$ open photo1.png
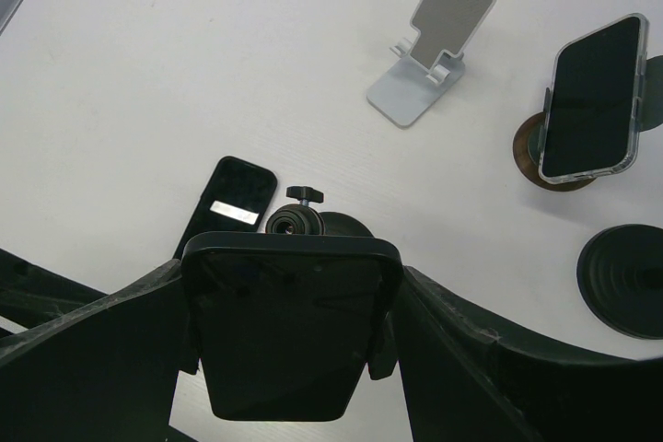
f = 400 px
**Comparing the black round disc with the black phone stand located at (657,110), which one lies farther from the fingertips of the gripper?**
the black round disc

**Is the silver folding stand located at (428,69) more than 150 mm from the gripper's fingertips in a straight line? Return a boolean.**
true

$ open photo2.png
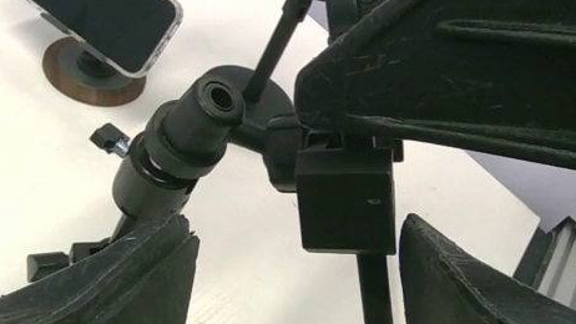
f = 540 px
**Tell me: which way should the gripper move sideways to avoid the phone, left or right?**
right

